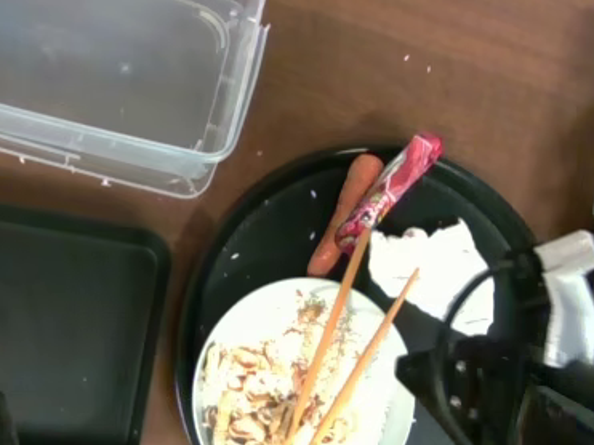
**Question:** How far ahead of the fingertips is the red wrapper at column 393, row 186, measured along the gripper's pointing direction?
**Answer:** 35 centimetres

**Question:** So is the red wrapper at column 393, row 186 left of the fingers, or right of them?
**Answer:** right

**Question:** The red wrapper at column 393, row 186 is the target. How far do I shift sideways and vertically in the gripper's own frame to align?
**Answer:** right: 11 centimetres, down: 9 centimetres

